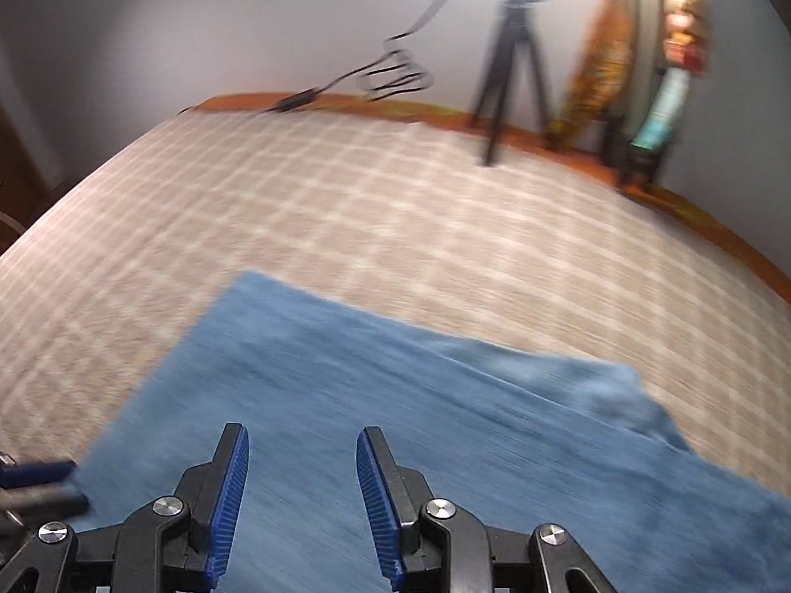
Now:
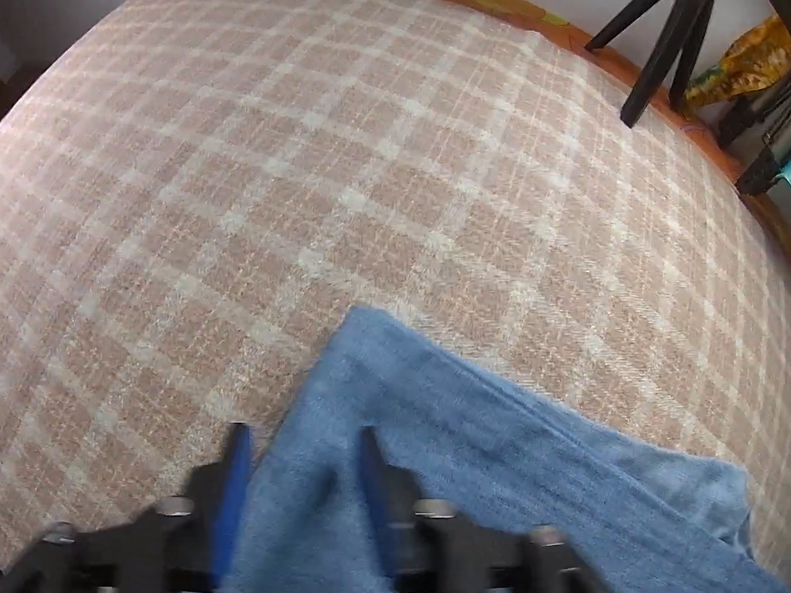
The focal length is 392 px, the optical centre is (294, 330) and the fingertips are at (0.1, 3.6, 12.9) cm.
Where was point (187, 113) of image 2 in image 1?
[178, 197]
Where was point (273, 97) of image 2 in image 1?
[230, 186]
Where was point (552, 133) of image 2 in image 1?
[406, 181]
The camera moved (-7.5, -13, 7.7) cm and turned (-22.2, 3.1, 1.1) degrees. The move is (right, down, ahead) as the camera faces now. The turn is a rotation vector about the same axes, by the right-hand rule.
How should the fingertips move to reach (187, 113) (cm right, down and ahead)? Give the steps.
Same point in image 1: (178, 197)
Lens distortion: too large to triangulate
Depth: about 21.9 cm
Right of the camera: about -7.0 cm
Down from the camera: about -14.1 cm
Offset = (right, down, depth) - fingertips = (-7.0, -14.1, 21.9) - (0.1, 3.6, 12.9) = (-7.1, -17.7, 9.0) cm
If I closed now, would that point be between the fingertips? no
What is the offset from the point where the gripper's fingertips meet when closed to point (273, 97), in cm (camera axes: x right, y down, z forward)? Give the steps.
Same point in image 1: (230, 186)
Lens distortion: too large to triangulate
Depth: about 20.9 cm
Right of the camera: about -1.3 cm
Down from the camera: about -14.2 cm
Offset = (right, down, depth) - fingertips = (-1.3, -14.2, 20.9) - (0.1, 3.6, 12.9) = (-1.4, -17.8, 8.0) cm
If I closed now, would that point be between the fingertips? no
